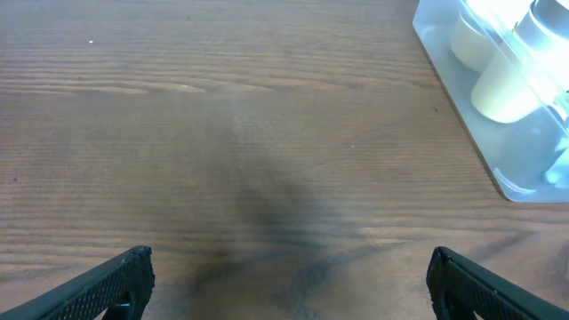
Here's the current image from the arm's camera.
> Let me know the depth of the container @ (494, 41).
257 mm
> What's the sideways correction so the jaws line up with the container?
right: 188 mm
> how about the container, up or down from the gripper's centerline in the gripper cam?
up
